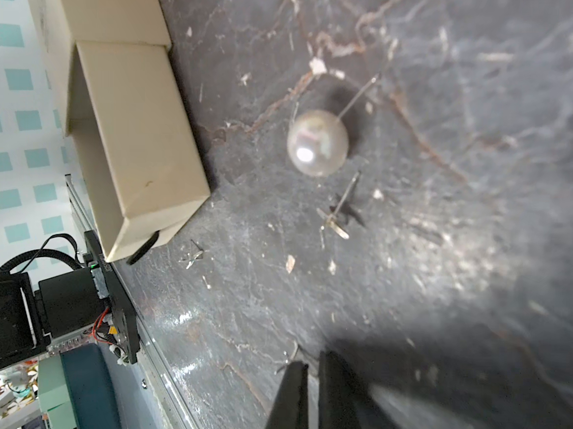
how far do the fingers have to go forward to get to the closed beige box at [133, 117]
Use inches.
2.2 in

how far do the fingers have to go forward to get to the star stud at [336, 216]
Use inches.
0.4 in

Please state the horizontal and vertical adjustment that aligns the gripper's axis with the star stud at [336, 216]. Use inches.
0.2 in to the right, 1.9 in up

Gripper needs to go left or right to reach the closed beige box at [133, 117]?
left

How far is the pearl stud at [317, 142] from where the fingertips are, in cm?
6.7 cm

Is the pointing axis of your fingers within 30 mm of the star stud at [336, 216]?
no

